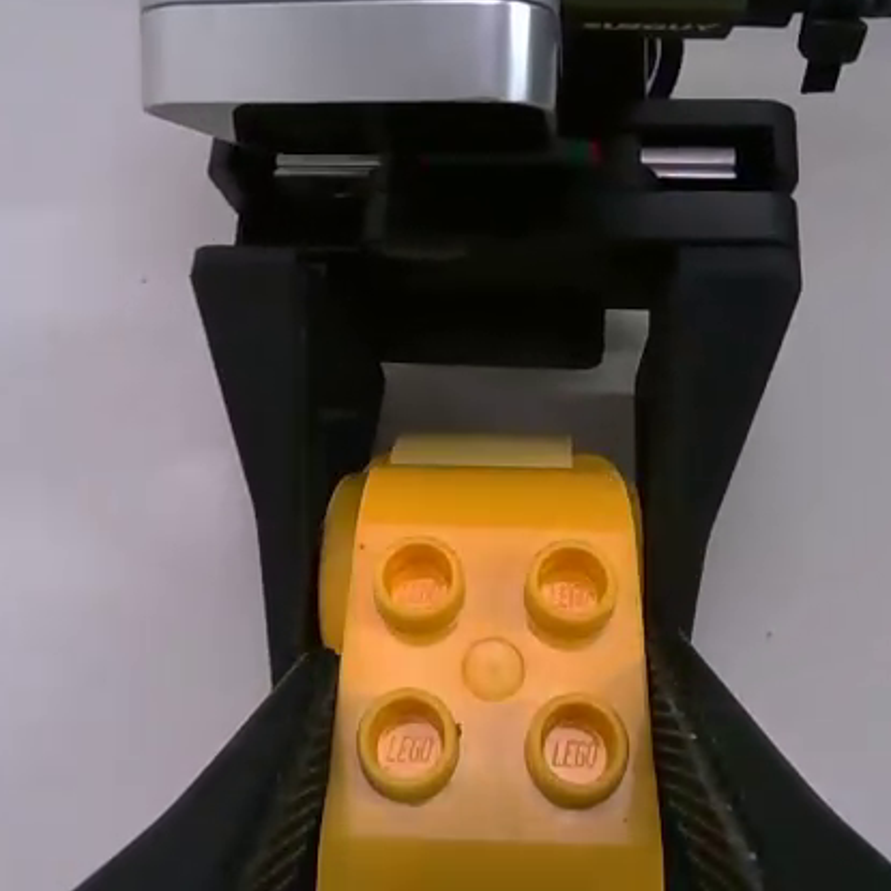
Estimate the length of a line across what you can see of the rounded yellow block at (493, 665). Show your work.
Real span ≈ 3.2 cm
Endpoints: (342, 665), (643, 665)
Span in pixels = 643 - 342 = 301 px
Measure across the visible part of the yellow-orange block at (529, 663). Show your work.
Real span ≈ 3.2 cm
Endpoints: (340, 663), (645, 663)
Span in pixels = 645 - 340 = 305 px
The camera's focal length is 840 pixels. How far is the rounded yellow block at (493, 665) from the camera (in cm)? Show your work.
Distance = focal length × real span / span in pixels = 840 × 3.2 / 301 = 8.9 cm
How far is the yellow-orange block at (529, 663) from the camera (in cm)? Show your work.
Distance = focal length × real span / span in pixels = 840 × 3.2 / 305 = 8.8 cm
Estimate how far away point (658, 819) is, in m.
0.079
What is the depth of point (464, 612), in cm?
9.2
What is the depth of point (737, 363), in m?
0.125
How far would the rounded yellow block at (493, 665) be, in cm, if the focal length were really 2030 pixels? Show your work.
Distance = focal length × real span / span in pixels = 2030 × 3.2 / 301 = 21.6 cm
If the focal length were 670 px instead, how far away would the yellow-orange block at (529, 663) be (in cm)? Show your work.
Distance = focal length × real span / span in pixels = 670 × 3.2 / 305 = 7.0 cm
